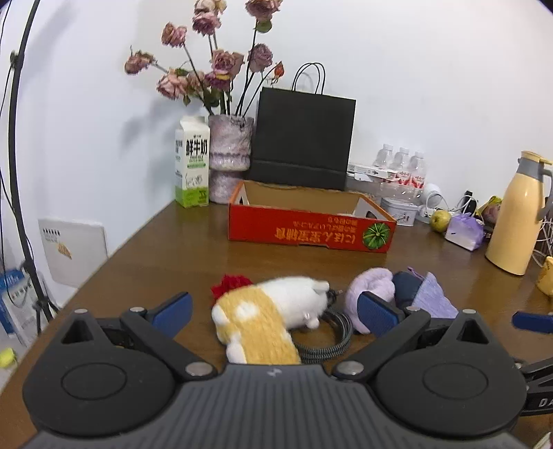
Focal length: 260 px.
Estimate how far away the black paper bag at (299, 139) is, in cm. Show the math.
Physical size ≈ 25.1 cm
Endpoints: (253, 133), (350, 146)
Apparent size = √((350 − 253)² + (146 − 133)²) = 98 px
Depth = focal length × physical size ÷ apparent size = 260 × 25.1 ÷ 98 = 66.6 cm
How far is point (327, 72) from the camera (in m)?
0.658
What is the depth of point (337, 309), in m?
0.310
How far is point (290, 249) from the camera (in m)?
0.466
